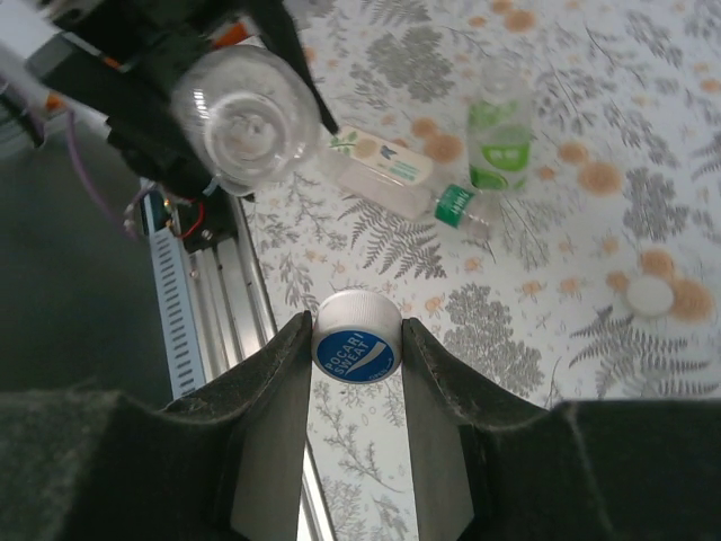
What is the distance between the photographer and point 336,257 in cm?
50.4

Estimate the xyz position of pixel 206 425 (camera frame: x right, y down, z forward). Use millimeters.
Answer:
(-17, 17, 49)

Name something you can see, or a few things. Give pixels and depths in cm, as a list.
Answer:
- blue-topped white cap (357, 342): 13.6 cm
- labelled bottle (377, 167): 46.3 cm
- small white round cap (650, 295): 39.5 cm
- green cap (454, 205): 44.3 cm
- translucent green bottle (499, 141): 39.4 cm

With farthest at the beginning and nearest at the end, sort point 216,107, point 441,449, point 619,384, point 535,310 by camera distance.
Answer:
point 535,310 → point 619,384 → point 216,107 → point 441,449

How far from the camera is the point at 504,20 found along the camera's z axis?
0.587 m

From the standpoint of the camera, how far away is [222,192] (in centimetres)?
57.2

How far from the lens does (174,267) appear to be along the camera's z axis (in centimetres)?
55.6

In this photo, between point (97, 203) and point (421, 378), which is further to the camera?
point (97, 203)

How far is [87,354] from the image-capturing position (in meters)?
0.535

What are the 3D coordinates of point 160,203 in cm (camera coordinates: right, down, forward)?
(-27.9, -9.0, 60.9)

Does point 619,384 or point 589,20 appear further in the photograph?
point 589,20

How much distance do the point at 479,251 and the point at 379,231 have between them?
4.47 inches

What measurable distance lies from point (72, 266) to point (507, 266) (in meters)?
0.565

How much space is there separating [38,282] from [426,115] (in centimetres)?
57.0

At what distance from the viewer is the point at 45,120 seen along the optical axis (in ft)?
2.458

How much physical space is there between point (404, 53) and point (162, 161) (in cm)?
35.2

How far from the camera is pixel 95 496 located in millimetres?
34

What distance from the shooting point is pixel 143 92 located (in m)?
0.206
